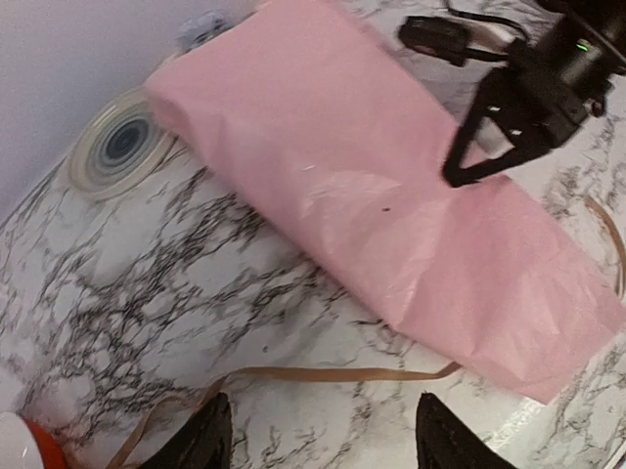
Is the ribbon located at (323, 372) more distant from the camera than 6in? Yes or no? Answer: Yes.
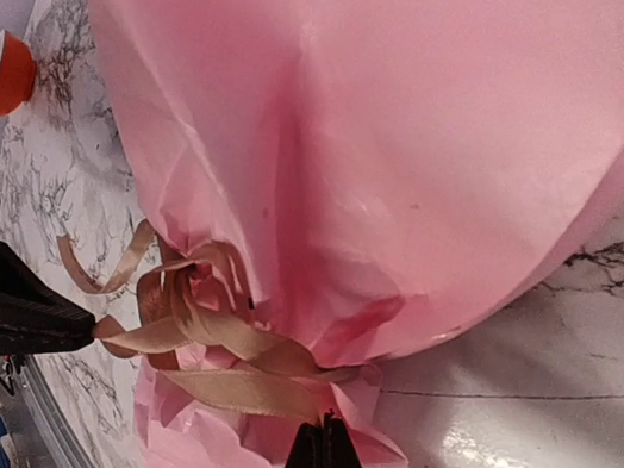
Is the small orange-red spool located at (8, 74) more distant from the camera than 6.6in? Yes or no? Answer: Yes.
